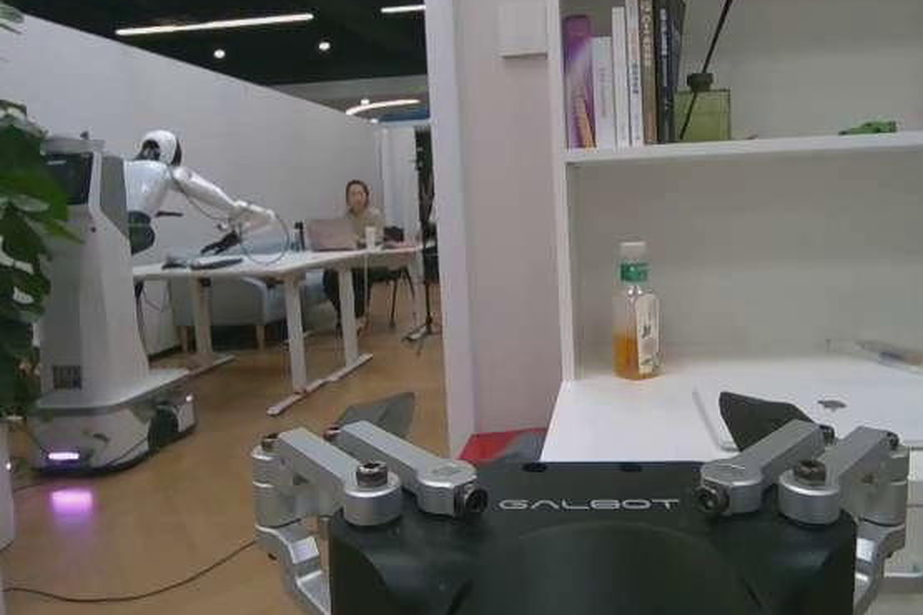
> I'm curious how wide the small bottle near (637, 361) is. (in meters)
0.06 m wide.
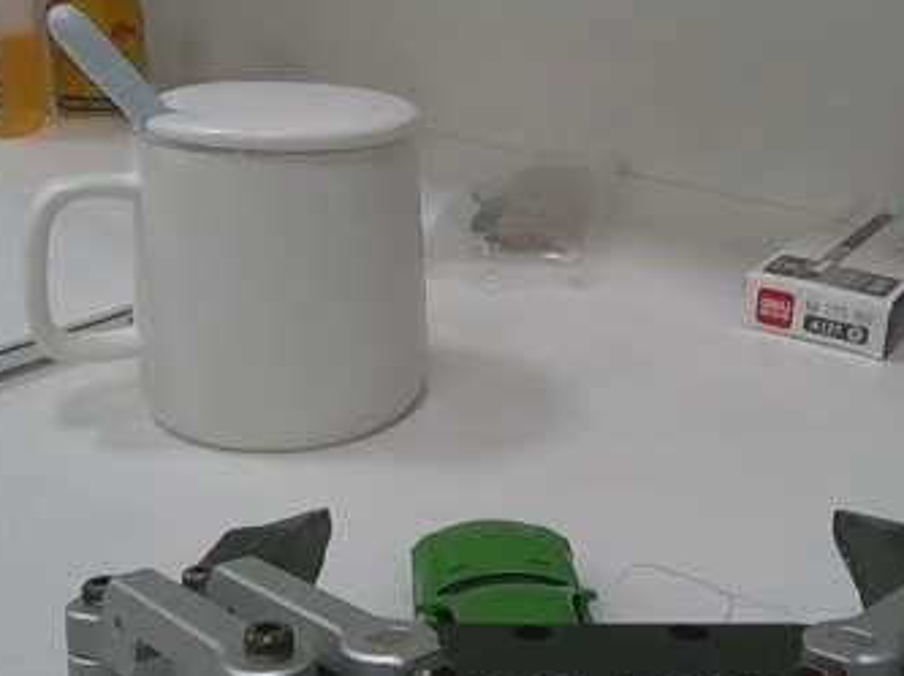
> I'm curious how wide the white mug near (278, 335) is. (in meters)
0.11 m wide.
